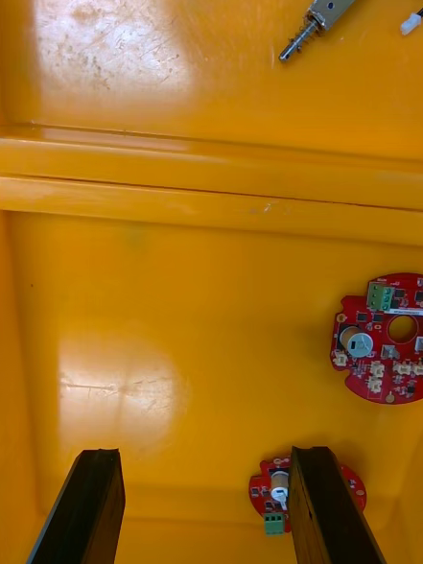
Does the spot at [315, 120] lie farther from the camera than the spot at [213, 420]? Reply YES or NO. NO
Say the depth of the spot at [178, 485]. Give it in cm. 30.8 centimetres
depth of the spot at [106, 3]
Give it in cm. 19.1 centimetres
What's the distance from my viewpoint to the spot at [321, 23]? Give it in cm. 18.3 centimetres
